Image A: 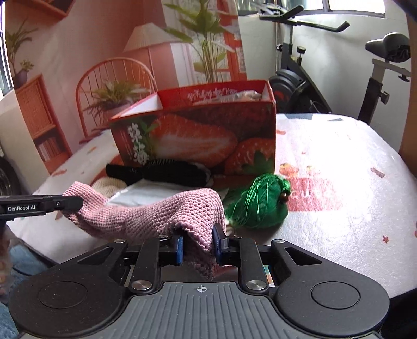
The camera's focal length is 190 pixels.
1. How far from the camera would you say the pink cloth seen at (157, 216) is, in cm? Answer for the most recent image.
The photo places the pink cloth seen at (157, 216) at a depth of 16 cm.
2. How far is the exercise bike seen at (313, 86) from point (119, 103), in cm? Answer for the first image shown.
Going straight from the exercise bike seen at (313, 86) to point (119, 103) covers 101 cm.
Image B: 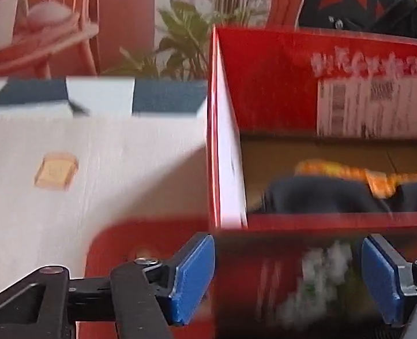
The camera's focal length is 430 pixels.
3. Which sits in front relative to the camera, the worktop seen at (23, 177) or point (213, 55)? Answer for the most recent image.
Between the worktop seen at (23, 177) and point (213, 55), the lens is nearest to point (213, 55).
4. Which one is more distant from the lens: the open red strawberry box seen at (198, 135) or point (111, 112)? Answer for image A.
Between the open red strawberry box seen at (198, 135) and point (111, 112), the object deeper in the scene is point (111, 112).
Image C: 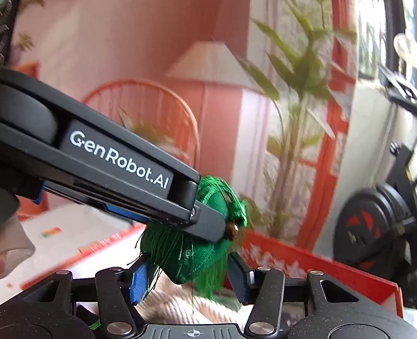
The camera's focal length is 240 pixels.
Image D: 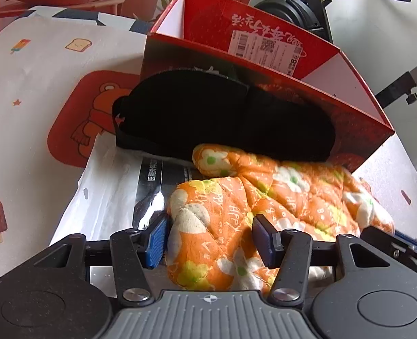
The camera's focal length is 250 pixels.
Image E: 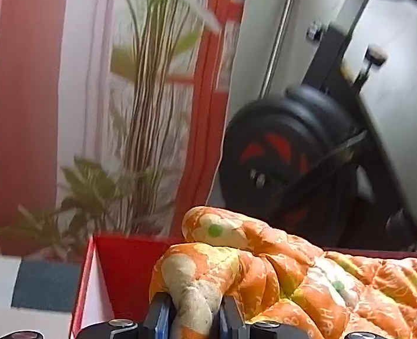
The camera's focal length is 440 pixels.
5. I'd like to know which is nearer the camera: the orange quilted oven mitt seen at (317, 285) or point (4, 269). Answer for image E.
Of the orange quilted oven mitt seen at (317, 285) and point (4, 269), the one in front from the camera's view is the orange quilted oven mitt seen at (317, 285).
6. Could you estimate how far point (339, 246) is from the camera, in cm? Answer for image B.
The distance from the camera to point (339, 246) is 22 cm.
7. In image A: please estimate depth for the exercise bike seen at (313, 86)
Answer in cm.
The exercise bike seen at (313, 86) has a depth from the camera of 82 cm.
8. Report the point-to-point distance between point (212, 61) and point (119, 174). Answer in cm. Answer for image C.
Straight-line distance, point (212, 61) to point (119, 174): 68 cm.
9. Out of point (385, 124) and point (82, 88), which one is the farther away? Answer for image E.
Of point (385, 124) and point (82, 88), the one sitting further away is point (385, 124).
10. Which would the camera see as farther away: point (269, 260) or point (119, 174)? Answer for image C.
Of point (269, 260) and point (119, 174), the one sitting further away is point (269, 260).
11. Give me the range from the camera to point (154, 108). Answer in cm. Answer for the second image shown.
From the look of it, point (154, 108) is 50 cm from the camera.
